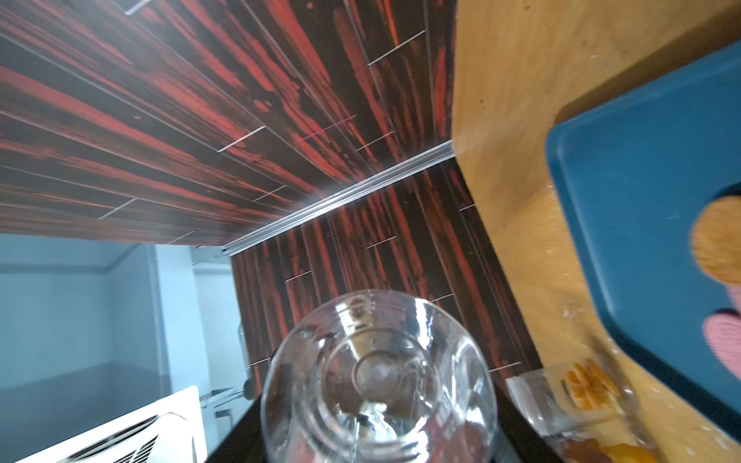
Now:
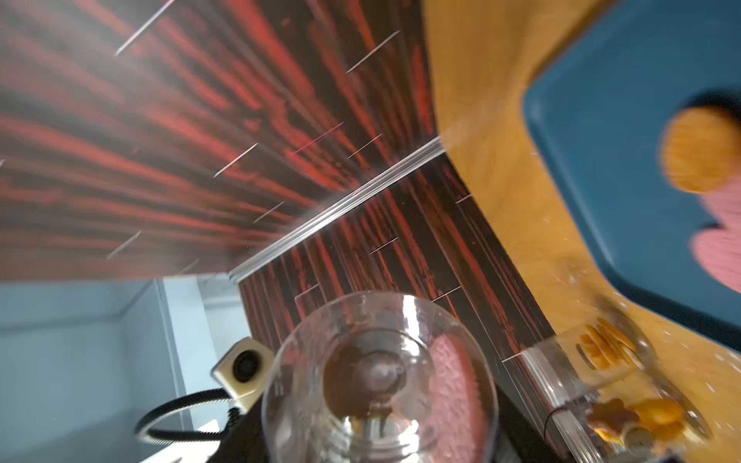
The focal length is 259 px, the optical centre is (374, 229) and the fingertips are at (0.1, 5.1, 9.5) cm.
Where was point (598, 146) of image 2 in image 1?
[622, 202]
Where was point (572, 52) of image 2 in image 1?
[613, 104]
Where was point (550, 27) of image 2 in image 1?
[592, 68]
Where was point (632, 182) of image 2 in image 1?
[652, 247]
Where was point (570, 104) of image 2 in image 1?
[599, 153]
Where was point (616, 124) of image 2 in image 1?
[647, 188]
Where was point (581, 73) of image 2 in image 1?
[618, 127]
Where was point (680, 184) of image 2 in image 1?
[706, 268]
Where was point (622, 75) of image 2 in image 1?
[664, 142]
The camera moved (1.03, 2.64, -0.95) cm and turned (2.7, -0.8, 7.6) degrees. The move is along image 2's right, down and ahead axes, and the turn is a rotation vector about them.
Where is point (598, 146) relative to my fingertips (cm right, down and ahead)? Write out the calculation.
In image 1: (622, 202)
Lens distortion: small, but non-square pixels can throw off triangulation
Estimated depth ≈ 21.2 cm
Right of the camera ≈ 18.3 cm
Down from the camera ≈ -6.3 cm
Offset = (right, down, depth) - fingertips = (18.3, -6.3, 21.2) - (0.1, 5.1, 9.5) = (18.2, -11.4, 11.7) cm
Would the fingertips close on that exact spot? no
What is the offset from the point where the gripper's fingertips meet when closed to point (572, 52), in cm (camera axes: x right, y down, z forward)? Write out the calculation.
In image 1: (613, 104)
Lens distortion: small, but non-square pixels can throw off triangulation
Estimated depth ≈ 18.7 cm
Right of the camera ≈ 14.3 cm
Down from the camera ≈ -12.0 cm
Offset = (right, down, depth) - fingertips = (14.3, -12.0, 18.7) - (0.1, 5.1, 9.5) = (14.2, -17.1, 9.2) cm
Would the fingertips close on that exact spot? no
